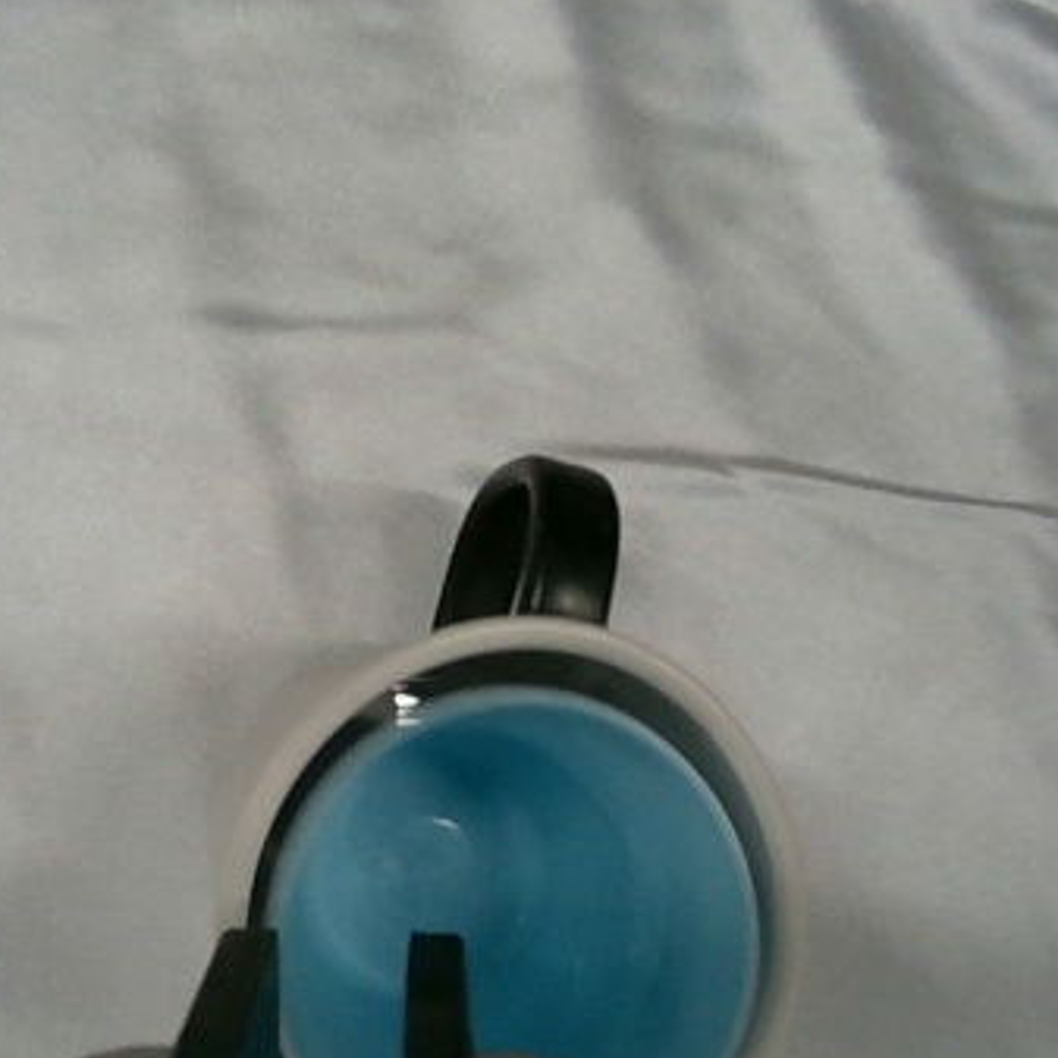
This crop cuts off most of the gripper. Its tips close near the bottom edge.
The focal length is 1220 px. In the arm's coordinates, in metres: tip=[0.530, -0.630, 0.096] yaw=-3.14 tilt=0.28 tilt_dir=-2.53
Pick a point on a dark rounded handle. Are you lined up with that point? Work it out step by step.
Dark rounded handle: at (538, 541)
Spot straight below the gripper: (310, 983)
Gap right in the picture ≈ 0.041 m
Gap up in the picture ≈ 0.072 m
Picture right, in the arm's axes = (cos(yaw), sin(yaw)) = (cos(-3.14), sin(-3.14)) = (-1.000, -0.002)
Picture up, in the arm's axes = (-sin(yaw), cos(yaw)) = (0.002, -1.000)
Move = gap right * picture right + gap up * picture up = 0.041 * (-1.000, -0.002) + 0.072 * (0.002, -1.000) = (-0.041, -0.072) m
New position = tip + move = (0.530, -0.630) + (-0.041, -0.072) = (0.489, -0.702) m
Length of the move = sqrt((-0.041)^2 + (-0.072)^2) = 0.083 m
Lined up (within 0.02 m)? 0.083 >= 0.02, so no
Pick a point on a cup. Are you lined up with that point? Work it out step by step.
Cup: at (516, 783)
Spot straight below the gripper: (310, 983)
Gap right in the picture ≈ 0.042 m
Gap up in the picture ≈ 0.028 m
Picture right, in the arm's axes = (cos(yaw), sin(yaw)) = (cos(-3.14), sin(-3.14)) = (-1.000, -0.002)
Picture up, in the arm's axes = (-sin(yaw), cos(yaw)) = (0.002, -1.000)
Move = gap right * picture right + gap up * picture up = 0.042 * (-1.000, -0.002) + 0.028 * (0.002, -1.000) = (-0.042, -0.028) m
New position = tip + move = (0.530, -0.630) + (-0.042, -0.028) = (0.488, -0.658) m
Length of the move = sqrt((-0.042)^2 + (-0.028)^2) = 0.050 m
Lined up (within 0.02 m)? 0.050 >= 0.02, so no
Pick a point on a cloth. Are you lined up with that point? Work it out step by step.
Cloth: at (7, 259)
Spot straight below the gripper: (310, 983)
Gap right in the picture ≈ -0.054 m
Gap up in the picture ≈ 0.138 m
Picture right, in the arm's axes = (cos(yaw), sin(yaw)) = (cos(-3.14), sin(-3.14)) = (-1.000, -0.002)
Picture up, in the arm's axes = (-sin(yaw), cos(yaw)) = (0.002, -1.000)
Move = gap right * picture right + gap up * picture up = -0.054 * (-1.000, -0.002) + 0.138 * (0.002, -1.000) = (0.054, -0.138) m
New position = tip + move = (0.530, -0.630) + (0.054, -0.138) = (0.584, -0.768) m
Length of the move = sqrt(0.054^2 + (-0.138)^2) = 0.148 m
Lined up (within 0.02 m)? 0.148 >= 0.02, so no
